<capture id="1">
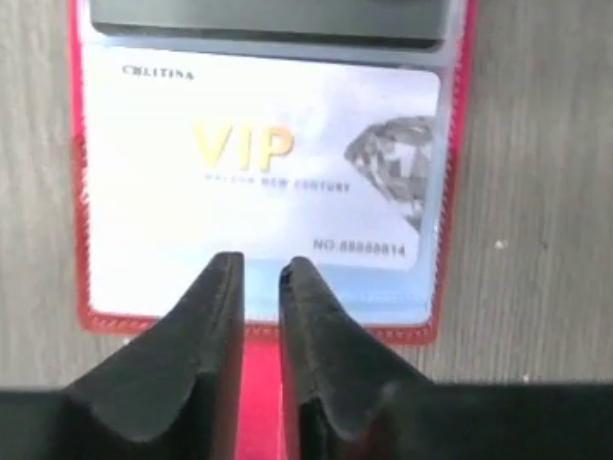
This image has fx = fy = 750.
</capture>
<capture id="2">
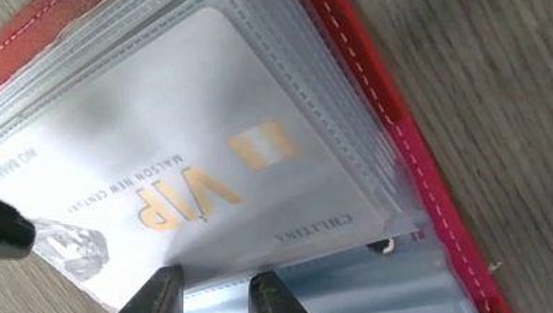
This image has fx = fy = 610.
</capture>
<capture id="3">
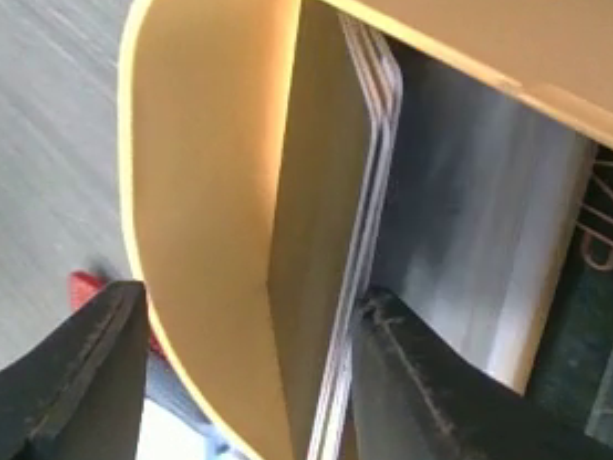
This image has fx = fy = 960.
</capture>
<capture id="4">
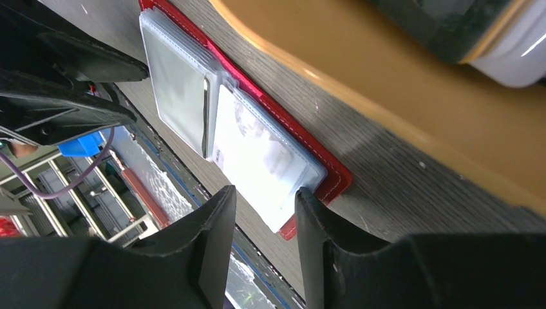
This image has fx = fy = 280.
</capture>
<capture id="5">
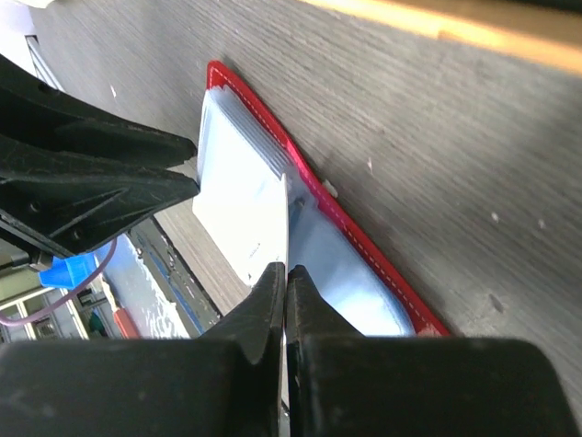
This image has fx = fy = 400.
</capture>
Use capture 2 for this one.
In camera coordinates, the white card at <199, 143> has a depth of 11 cm.
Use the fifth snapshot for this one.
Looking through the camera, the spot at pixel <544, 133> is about 9 cm away.
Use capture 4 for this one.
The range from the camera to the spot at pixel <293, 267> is 24 cm.
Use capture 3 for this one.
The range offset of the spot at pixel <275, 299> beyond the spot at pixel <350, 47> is 5 cm.
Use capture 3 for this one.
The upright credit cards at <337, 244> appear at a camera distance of 16 cm.
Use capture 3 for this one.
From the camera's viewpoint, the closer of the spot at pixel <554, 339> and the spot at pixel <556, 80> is the spot at pixel <556, 80>.
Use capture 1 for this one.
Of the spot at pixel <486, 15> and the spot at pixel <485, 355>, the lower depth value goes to the spot at pixel <486, 15>.
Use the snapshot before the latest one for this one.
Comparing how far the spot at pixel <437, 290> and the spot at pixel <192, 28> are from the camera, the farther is the spot at pixel <192, 28>.
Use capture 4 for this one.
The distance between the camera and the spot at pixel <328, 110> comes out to 11 cm.
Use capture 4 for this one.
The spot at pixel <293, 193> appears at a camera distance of 15 cm.
